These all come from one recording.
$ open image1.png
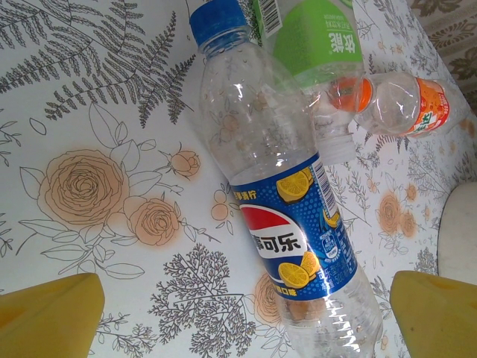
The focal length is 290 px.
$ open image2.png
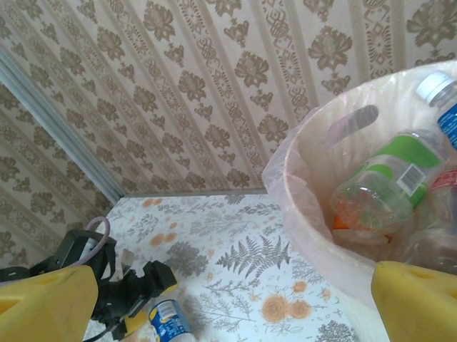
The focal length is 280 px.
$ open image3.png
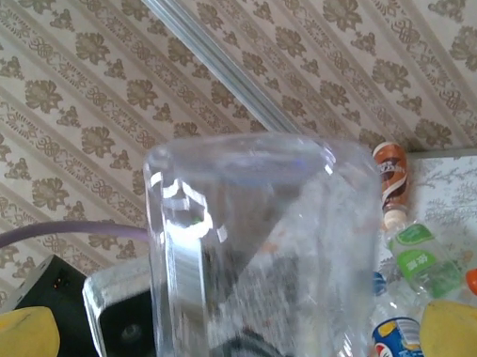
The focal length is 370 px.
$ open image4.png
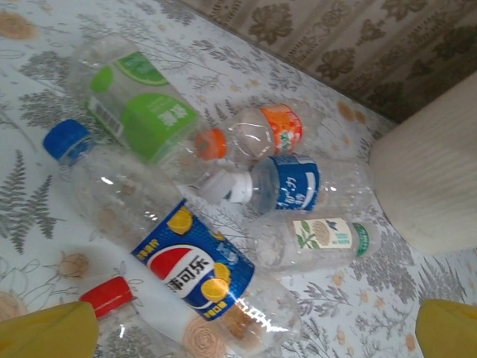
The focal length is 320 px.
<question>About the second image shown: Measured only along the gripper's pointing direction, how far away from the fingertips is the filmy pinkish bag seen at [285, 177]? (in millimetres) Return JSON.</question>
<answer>{"value_mm": 151}</answer>
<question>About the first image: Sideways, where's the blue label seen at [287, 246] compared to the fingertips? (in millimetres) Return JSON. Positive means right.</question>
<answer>{"right_mm": 23}</answer>
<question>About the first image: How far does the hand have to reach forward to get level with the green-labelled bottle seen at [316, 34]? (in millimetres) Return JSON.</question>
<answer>{"value_mm": 136}</answer>
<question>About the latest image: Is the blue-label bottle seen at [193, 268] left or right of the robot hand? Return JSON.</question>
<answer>{"value": "left"}</answer>
